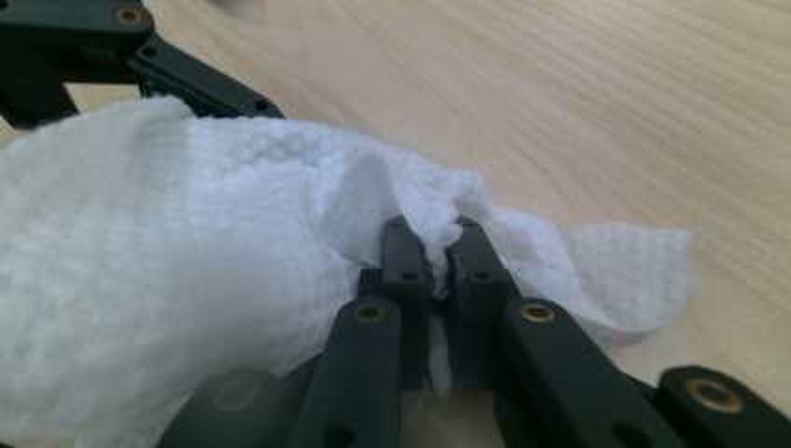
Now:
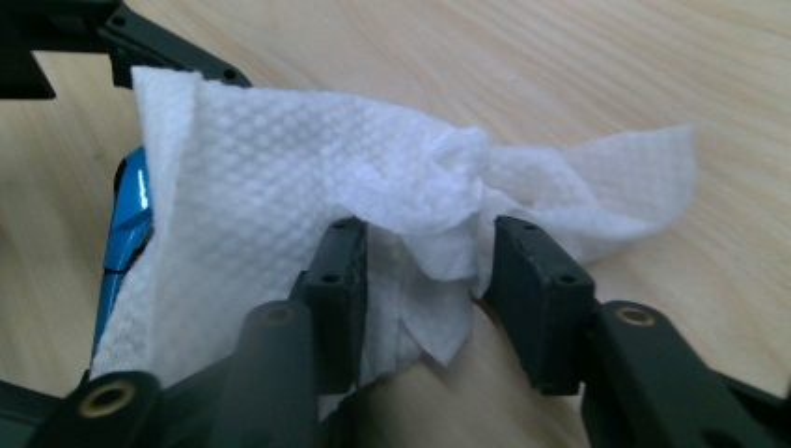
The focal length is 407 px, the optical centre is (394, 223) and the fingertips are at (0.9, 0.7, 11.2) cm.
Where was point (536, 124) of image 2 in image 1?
[588, 165]
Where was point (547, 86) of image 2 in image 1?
[600, 124]
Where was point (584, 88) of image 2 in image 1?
[642, 126]
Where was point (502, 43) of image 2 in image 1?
[548, 77]
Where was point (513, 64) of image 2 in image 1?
[561, 99]
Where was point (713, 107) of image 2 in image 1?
out of view
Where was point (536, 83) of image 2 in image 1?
[587, 119]
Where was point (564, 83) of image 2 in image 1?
[619, 120]
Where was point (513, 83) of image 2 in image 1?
[562, 119]
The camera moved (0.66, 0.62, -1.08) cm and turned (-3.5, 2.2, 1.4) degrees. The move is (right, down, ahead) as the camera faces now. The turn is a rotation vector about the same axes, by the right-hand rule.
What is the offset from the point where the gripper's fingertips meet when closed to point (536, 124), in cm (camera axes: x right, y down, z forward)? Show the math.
In image 1: (588, 165)
Lens distortion: small
Without the rotation = (588, 165) rotated by (3.5, -2.2, -1.4) degrees = (569, 136)
Parallax in x = 569 - 536 = 33 px
Pixels from centre = 569 - 394 = 175 px
Depth = (focal length · move right - pixels from centre · move ahead) / parallax = (407 · 0.66 - 175 · (-1.08)) / 33 = (268.62 - (-189)) / 33 = 457.62 / 33 = 13.9 cm
Right of the camera = (x - centre x) · depth / focal length = (536 - 394) · 13.9 / 407 = 4.8 cm
Down from the camera = (y - centre y) · depth / focal length = (124 - 223) · 13.9 / 407 = -3.4 cm
From the fingertips = (right, down, depth) - fingertips = (4.8, -3.4, 13.9) - (0.9, 0.7, 11.2) = (3.9, -4.1, 2.7) cm
Between the fingers? no
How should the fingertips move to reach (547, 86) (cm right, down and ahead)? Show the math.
In image 1: (600, 124)
Lens distortion: small
Without the rotation = (600, 124) rotated by (3.5, -2.2, -1.4) degrees = (581, 94)
Parallax in x = 581 - 547 = 34 px
Pixels from centre = 581 - 394 = 187 px
Depth = (focal length · move right - pixels from centre · move ahead) / parallax = (407 · 0.66 - 187 · (-1.08)) / 34 = (268.62 - (-201.96)) / 34 = 470.58 / 34 = 13.8 cm
Right of the camera = (x - centre x) · depth / focal length = (547 - 394) · 13.8 / 407 = 5.2 cm
Down from the camera = (y - centre y) · depth / focal length = (86 - 223) · 13.8 / 407 = -4.6 cm
From the fingertips = (right, down, depth) - fingertips = (5.2, -4.6, 13.8) - (0.9, 0.7, 11.2) = (4.3, -5.3, 2.6) cm
Between the fingers? no
